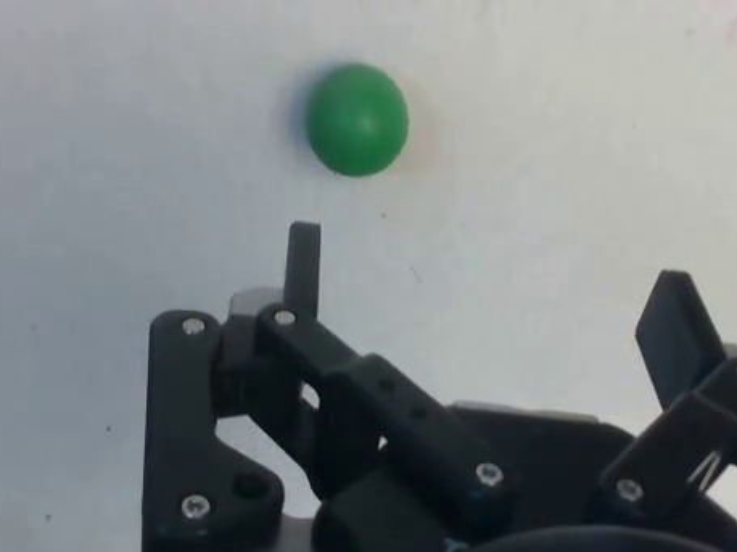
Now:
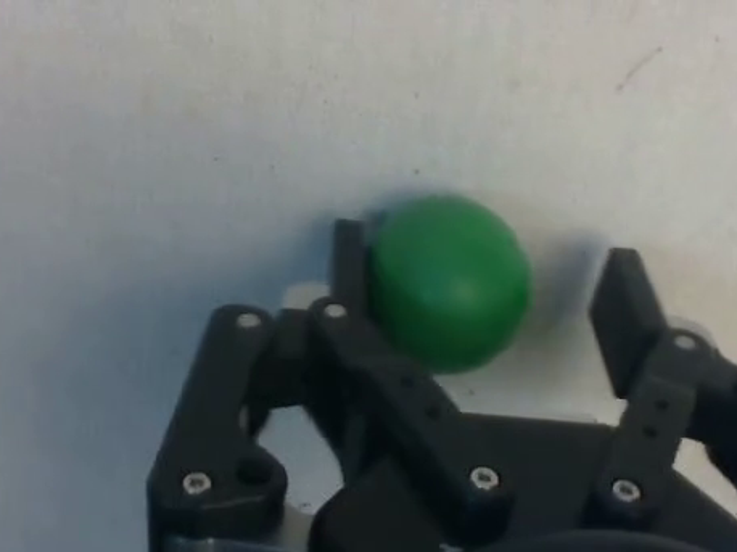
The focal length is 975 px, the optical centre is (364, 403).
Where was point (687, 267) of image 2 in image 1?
[520, 142]
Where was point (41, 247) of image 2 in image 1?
[125, 78]
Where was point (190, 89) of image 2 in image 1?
out of view
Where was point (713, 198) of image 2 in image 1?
[535, 97]
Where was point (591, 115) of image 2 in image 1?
[463, 33]
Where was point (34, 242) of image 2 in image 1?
[122, 74]
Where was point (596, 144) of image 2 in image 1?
[465, 52]
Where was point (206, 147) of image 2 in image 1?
[234, 25]
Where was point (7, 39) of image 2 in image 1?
out of view
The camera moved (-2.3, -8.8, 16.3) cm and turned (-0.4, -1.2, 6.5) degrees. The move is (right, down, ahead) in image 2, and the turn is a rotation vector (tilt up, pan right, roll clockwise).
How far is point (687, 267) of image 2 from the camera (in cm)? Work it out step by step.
Same point in image 1: (520, 142)
Lens distortion: small
Without the rotation = (520, 142) rotated by (0.4, 1.2, -6.5) degrees = (510, 117)
Disparity in x = 510 − 687 = -177 px
Pixels from centre = 510 − 364 = 146 px
Depth = (focal length × move right − pixels from centre × move ahead) / disparity = (975 × (-2.3) − 146 × 16.3) / (-177) = (-2242.5 − 2379.8) / (-177) = -4622.3 / (-177) = 26.1 cm
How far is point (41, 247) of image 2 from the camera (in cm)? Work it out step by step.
Same point in image 1: (125, 78)
Lens distortion: small
Without the rotation = (125, 78) rotated by (0.4, 1.2, -6.5) degrees = (111, 100)
Disparity in y = 100 − 247 = -147 px
Pixels from centre = 100 − 403 = -303 px
Depth = (focal length × move down − pixels from centre × move ahead) / disparity = (975 × (-8.8) − (-303) × 16.3) / (-147) = (-8580 − (-4938.9)) / (-147) = -3641.1 / (-147) = 24.8 cm
